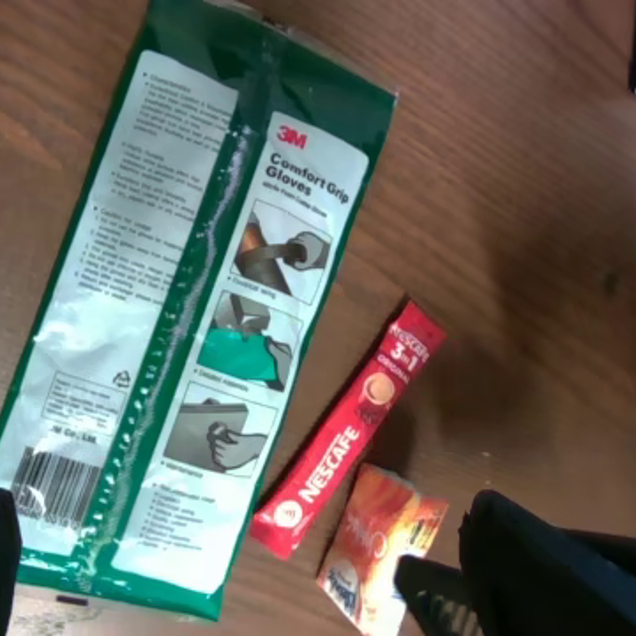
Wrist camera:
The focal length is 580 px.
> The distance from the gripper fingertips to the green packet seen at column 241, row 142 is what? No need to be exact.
The fingertips are 22 cm from the green packet seen at column 241, row 142.
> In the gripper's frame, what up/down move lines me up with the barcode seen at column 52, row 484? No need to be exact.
For the arm to point straight at the barcode seen at column 52, row 484, its up/down shift in gripper coordinates is 12 cm down.
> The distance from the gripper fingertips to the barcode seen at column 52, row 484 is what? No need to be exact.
The fingertips are 20 cm from the barcode seen at column 52, row 484.
